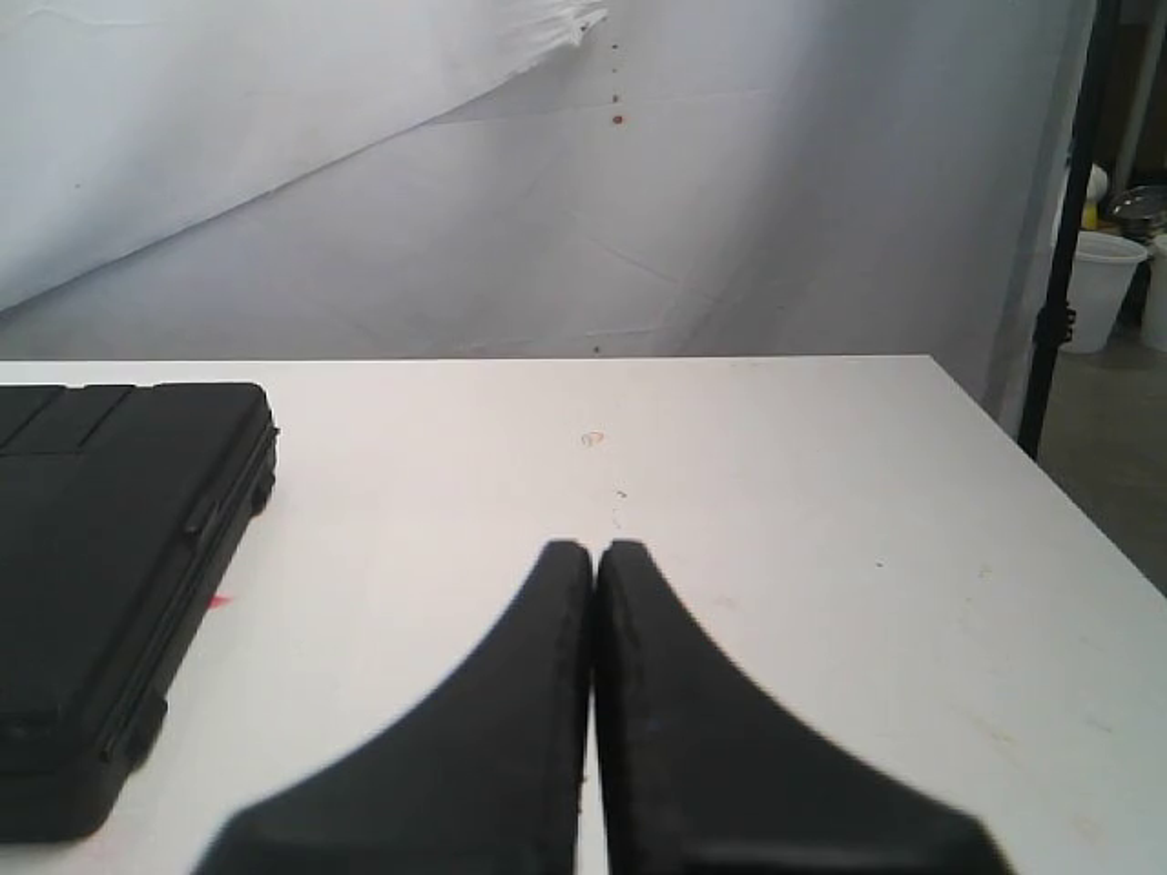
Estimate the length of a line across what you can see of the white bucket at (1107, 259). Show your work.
Real span ≈ 34.7 cm
Edges: (1093, 351), (1114, 238)
Apparent span = √((1114 − 1093)² + (351 − 238)²) = 115 px
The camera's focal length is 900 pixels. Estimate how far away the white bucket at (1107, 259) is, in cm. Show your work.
Depth = focal length × real span / apparent span = 900 × 34.7 / 115 = 271.6 cm
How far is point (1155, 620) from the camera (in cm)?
43.9
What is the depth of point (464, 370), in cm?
68.5
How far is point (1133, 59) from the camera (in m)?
3.52
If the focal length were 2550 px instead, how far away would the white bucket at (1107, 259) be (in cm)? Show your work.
Depth = focal length × real span / apparent span = 2550 × 34.7 / 115 = 769.4 cm
